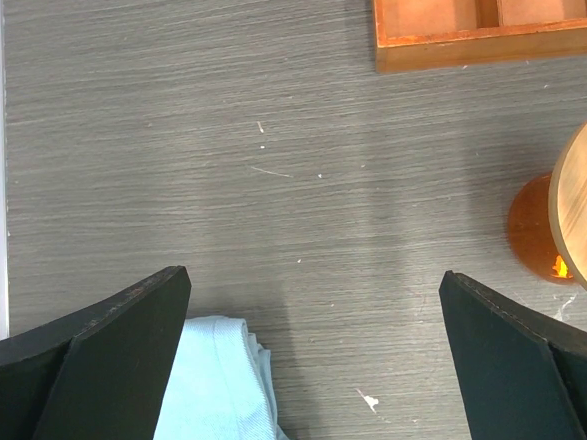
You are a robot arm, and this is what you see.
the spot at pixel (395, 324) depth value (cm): 34.3
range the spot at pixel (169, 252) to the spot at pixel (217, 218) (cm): 5.2
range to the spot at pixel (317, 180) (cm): 36.3
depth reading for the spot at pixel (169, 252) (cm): 38.1
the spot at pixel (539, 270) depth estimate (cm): 32.5
